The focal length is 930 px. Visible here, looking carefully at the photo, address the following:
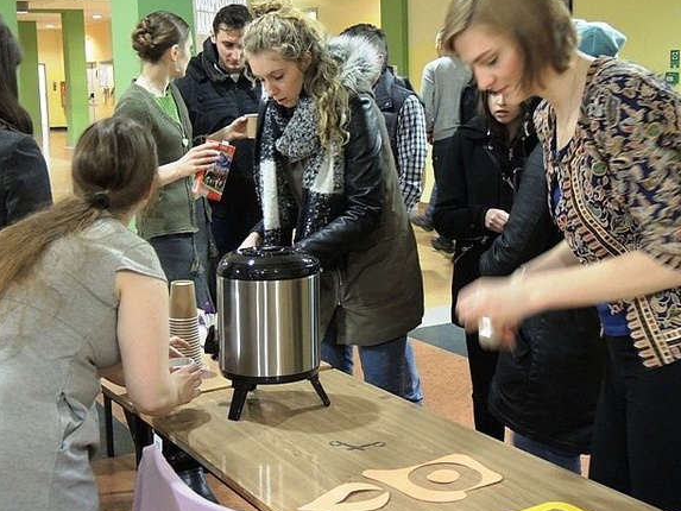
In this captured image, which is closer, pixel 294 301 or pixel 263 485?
pixel 263 485

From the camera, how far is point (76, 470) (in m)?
1.53

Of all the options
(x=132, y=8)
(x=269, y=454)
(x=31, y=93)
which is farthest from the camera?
(x=31, y=93)

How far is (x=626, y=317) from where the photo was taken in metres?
1.42

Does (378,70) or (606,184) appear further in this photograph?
(378,70)

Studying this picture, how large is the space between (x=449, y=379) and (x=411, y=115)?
1.25 m

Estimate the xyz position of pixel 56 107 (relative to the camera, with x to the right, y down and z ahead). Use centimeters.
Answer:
(-922, -480, 2991)

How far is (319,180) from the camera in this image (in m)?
2.34

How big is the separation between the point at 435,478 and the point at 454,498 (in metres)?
0.08

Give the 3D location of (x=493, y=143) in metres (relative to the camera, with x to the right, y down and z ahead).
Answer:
(0.41, -0.30, 2.51)

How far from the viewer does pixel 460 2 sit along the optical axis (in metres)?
1.39

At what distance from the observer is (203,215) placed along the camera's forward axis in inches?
142

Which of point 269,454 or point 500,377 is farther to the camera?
point 500,377

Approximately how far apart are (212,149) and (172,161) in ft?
1.73

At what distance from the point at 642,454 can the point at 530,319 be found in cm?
59

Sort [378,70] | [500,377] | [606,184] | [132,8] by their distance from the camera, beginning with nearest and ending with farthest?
1. [606,184]
2. [500,377]
3. [378,70]
4. [132,8]

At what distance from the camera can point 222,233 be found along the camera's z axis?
385cm

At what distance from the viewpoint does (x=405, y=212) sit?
8.41ft

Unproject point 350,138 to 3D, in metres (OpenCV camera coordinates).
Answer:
(0.02, -0.29, 2.33)

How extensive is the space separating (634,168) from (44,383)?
966 millimetres

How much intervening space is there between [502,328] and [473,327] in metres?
0.18

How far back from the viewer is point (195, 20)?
4.26 m

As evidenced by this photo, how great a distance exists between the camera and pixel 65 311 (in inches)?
60.1
